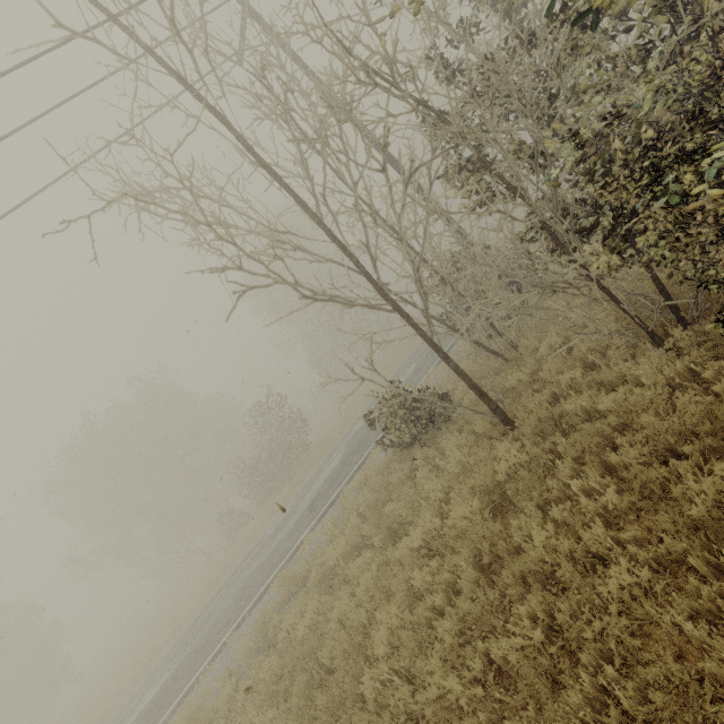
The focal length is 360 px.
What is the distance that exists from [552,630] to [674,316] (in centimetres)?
460

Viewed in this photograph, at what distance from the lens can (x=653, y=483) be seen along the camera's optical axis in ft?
12.9

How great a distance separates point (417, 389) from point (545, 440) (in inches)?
141

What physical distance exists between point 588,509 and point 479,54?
233 inches

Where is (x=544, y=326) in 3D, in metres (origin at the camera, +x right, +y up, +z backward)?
(4.40, 0.86, -8.73)

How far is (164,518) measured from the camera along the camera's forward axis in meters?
25.2

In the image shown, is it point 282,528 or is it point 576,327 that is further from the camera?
point 282,528

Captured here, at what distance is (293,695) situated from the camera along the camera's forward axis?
220 inches

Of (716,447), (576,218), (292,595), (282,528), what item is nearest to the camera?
(716,447)

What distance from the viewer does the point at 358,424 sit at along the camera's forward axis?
19172mm

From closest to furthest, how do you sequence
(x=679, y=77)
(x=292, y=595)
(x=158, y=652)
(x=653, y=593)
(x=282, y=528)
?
(x=653, y=593)
(x=679, y=77)
(x=292, y=595)
(x=282, y=528)
(x=158, y=652)

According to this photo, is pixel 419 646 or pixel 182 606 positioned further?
pixel 182 606

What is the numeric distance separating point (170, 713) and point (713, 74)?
17434 millimetres

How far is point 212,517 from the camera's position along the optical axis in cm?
3375

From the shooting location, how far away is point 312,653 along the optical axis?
6.53m

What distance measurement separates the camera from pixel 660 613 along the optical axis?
329cm

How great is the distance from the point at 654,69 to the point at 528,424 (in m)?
5.02

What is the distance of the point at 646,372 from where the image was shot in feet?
16.7

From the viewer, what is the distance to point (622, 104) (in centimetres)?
466

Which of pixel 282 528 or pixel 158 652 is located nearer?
pixel 282 528

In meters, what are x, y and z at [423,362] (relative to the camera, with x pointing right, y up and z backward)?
(3.00, -0.03, -17.61)

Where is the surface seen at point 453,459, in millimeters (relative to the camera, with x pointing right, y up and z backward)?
(1838, -1975, -7305)
